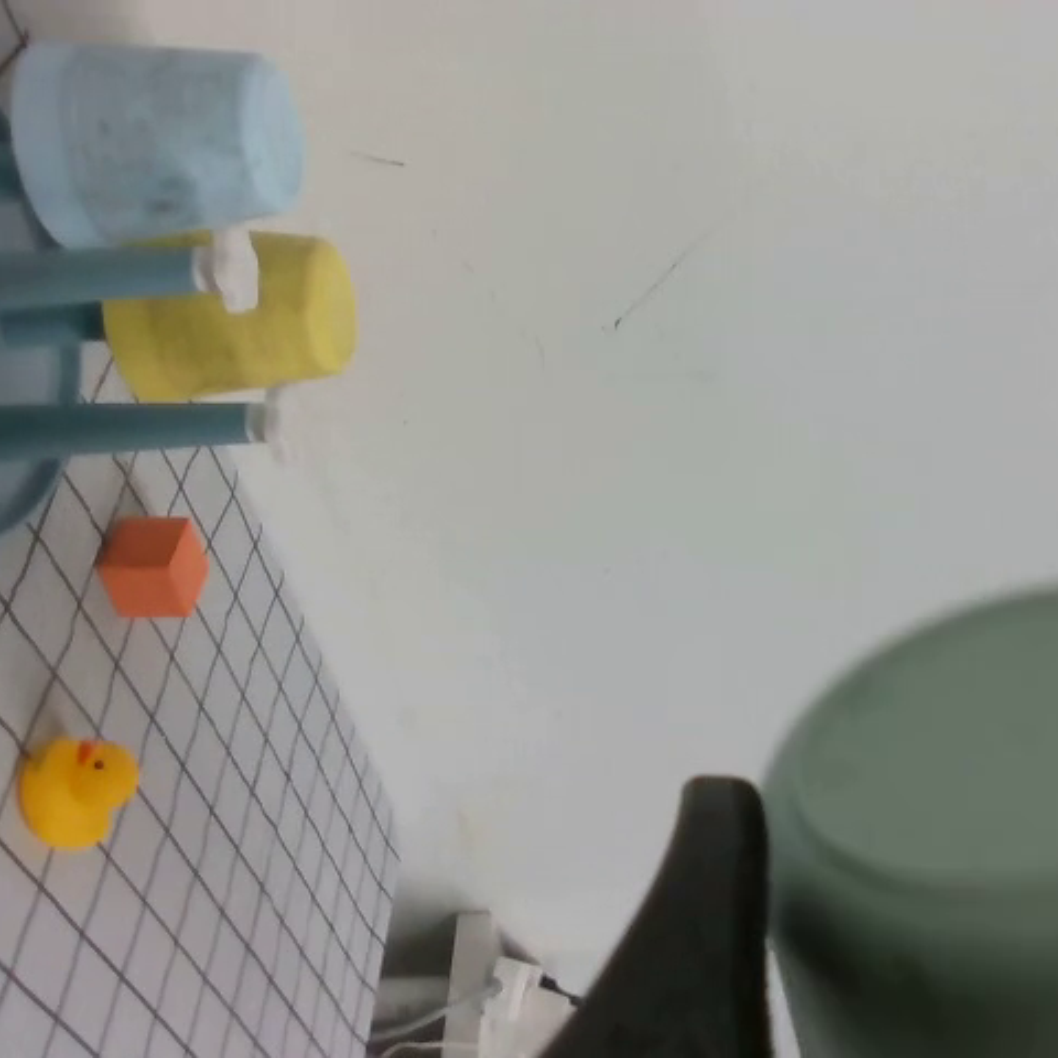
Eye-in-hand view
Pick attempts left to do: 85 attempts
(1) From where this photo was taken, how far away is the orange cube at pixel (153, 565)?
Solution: Around 636 mm.
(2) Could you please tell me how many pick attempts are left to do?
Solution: 85 attempts are left.
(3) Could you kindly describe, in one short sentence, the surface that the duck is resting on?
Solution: The duck is resting on a white surface with a grid of dark lines.
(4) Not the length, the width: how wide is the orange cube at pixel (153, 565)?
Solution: The orange cube at pixel (153, 565): about 54 mm.
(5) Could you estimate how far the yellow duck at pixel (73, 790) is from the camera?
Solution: It's about 565 mm away.
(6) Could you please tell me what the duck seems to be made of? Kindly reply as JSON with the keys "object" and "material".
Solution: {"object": "duck", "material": "rubber or soft plastic"}
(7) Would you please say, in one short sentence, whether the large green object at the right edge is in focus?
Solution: No, the green object at the right edge looks blurry and out of focus.
